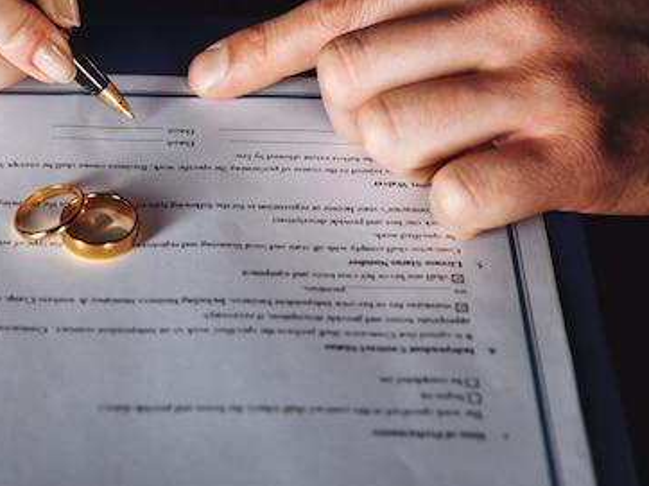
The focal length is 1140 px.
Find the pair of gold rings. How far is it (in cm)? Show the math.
Location: (83, 221)
Opposite edges: (15, 210), (137, 230)
Size in pixels = √((137 - 15)² + (230 - 210)²) = 124 px
Physical size ≈ 3.8 cm
Distance from the camera = focal length · physical size / size in pixels = 1140 · 3.8 / 124 = 34.9 cm
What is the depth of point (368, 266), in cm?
34.4
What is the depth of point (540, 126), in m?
0.352
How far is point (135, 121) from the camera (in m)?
0.378
